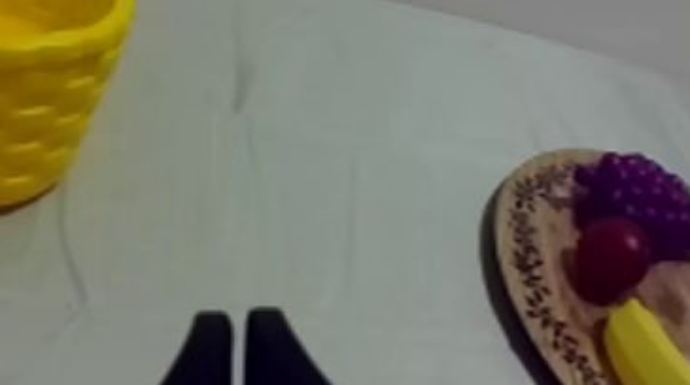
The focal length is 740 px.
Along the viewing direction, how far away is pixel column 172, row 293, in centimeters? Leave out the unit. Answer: 36.3
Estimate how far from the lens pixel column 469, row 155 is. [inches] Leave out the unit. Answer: 21.6
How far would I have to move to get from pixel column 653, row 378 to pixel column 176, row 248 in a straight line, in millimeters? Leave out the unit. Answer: 275
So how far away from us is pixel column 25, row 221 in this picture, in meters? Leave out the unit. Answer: 0.365
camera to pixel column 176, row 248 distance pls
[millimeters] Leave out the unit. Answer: 388
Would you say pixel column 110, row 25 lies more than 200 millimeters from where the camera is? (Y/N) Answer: Y.
